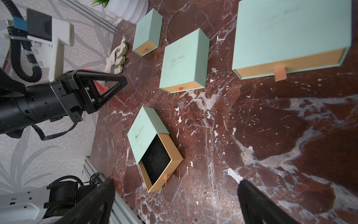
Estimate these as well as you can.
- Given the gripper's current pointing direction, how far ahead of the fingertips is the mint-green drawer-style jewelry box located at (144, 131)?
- 170 millimetres
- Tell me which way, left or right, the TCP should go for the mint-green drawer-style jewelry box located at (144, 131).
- left
